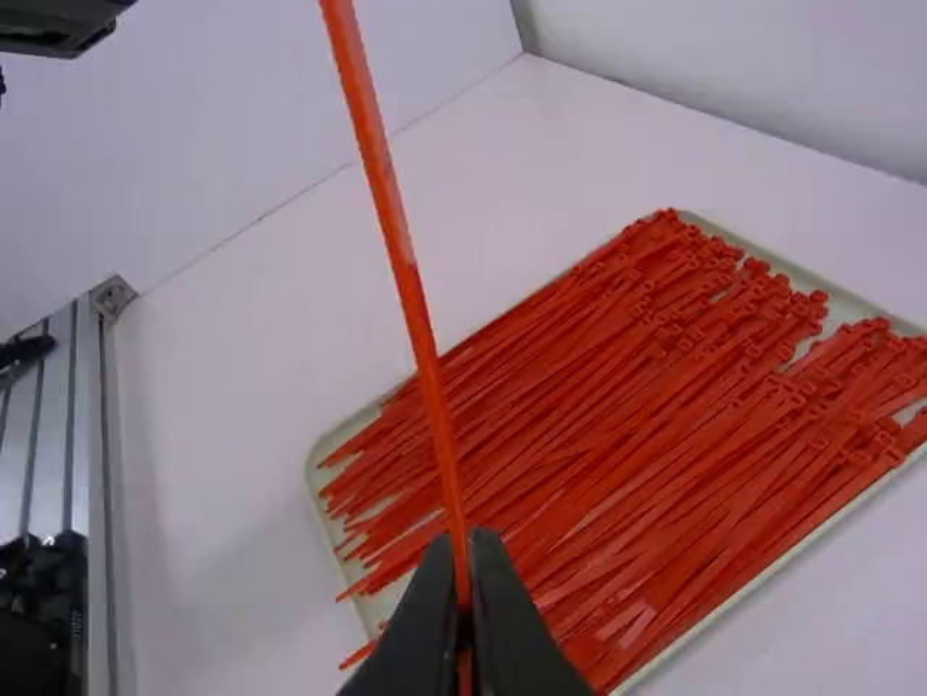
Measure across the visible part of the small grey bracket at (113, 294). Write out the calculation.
Actual size ≈ 5.0 cm
Opposite edges: (97, 312), (125, 281)
Size in the image = √((125 - 97)² + (312 - 281)²) = 42 px
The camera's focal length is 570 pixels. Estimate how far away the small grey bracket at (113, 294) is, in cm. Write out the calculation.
Distance from the camera = focal length · actual size / size in the image = 570 · 5.0 / 42 = 67.9 cm
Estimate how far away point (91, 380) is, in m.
0.570
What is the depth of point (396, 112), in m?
0.749
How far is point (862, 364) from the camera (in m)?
0.340
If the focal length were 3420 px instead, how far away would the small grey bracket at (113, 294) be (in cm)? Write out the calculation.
Distance from the camera = focal length · actual size / size in the image = 3420 · 5.0 / 42 = 407.1 cm
